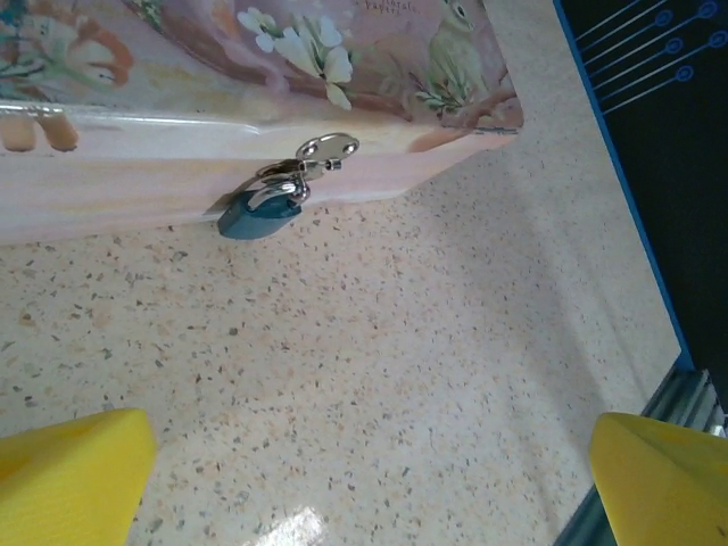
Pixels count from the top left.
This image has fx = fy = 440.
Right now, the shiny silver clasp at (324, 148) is 3 in from the gripper tips.
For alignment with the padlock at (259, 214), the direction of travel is left.
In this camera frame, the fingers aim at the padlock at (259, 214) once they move up.
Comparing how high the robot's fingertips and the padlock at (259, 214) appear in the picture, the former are lower.
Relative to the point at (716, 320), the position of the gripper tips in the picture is lower.
